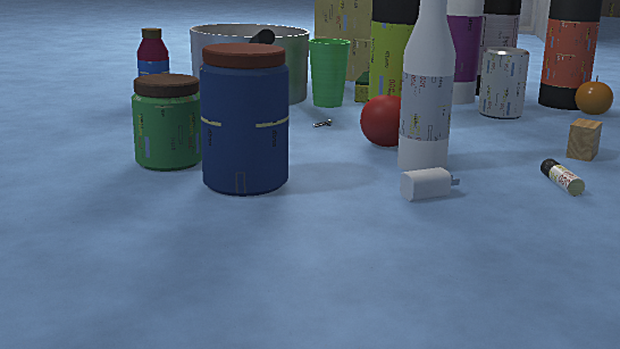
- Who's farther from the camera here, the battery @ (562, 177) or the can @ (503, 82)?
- the can
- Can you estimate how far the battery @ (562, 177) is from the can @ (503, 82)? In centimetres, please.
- 32.6 cm
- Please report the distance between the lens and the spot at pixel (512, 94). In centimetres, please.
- 93.7 cm
